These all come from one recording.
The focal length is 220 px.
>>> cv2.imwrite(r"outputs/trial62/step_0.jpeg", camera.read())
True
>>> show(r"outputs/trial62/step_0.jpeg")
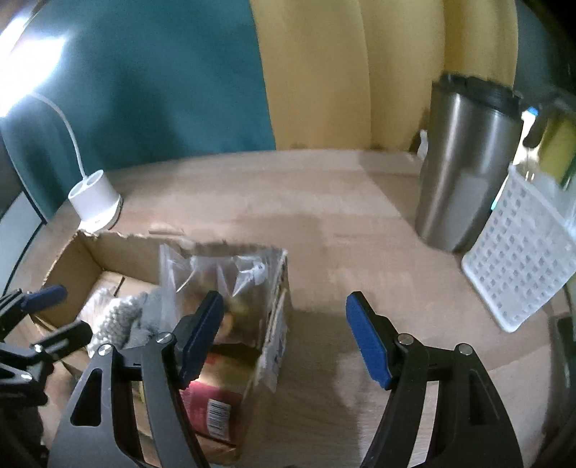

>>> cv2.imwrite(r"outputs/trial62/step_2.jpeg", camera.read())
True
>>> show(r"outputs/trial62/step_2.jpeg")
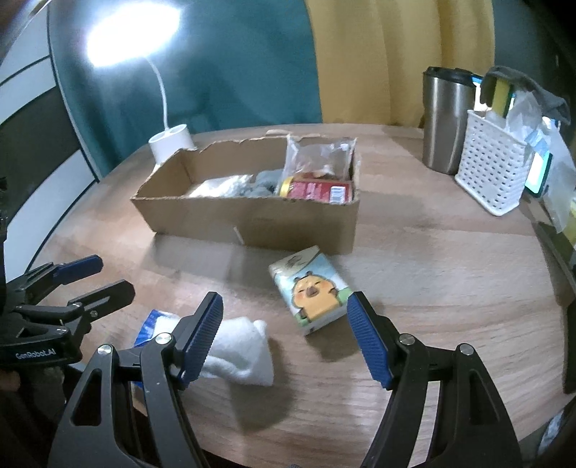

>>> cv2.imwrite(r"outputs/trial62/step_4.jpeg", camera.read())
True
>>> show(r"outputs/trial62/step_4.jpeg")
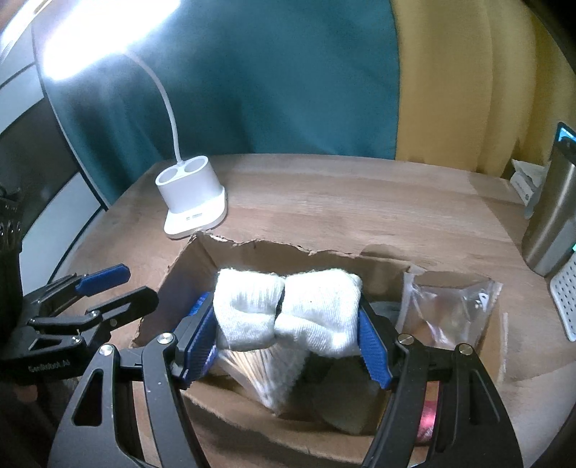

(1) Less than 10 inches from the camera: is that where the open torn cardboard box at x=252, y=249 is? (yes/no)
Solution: Yes.
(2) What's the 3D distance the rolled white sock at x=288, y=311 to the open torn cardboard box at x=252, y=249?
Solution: Around 3.3 inches.
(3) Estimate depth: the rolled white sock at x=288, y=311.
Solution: That's 4.0 inches.
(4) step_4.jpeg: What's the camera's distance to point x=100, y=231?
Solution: I'd estimate 14.7 inches.
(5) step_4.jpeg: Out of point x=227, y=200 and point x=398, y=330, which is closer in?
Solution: Going with point x=398, y=330.
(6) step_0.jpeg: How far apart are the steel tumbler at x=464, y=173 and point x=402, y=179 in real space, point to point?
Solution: 6.2 inches
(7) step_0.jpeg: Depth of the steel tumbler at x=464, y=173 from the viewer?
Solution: Its depth is about 5.0 inches.
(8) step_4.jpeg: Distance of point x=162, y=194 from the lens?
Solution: Maybe 11.7 inches.
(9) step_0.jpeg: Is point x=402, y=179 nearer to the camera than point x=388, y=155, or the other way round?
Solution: I'd say point x=402, y=179.
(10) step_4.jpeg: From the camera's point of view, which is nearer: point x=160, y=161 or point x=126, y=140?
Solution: Point x=126, y=140, it seems.
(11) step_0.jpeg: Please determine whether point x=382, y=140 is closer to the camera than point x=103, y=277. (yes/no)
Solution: No.
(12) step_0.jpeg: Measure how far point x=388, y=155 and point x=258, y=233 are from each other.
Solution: Just about 10.2 inches.
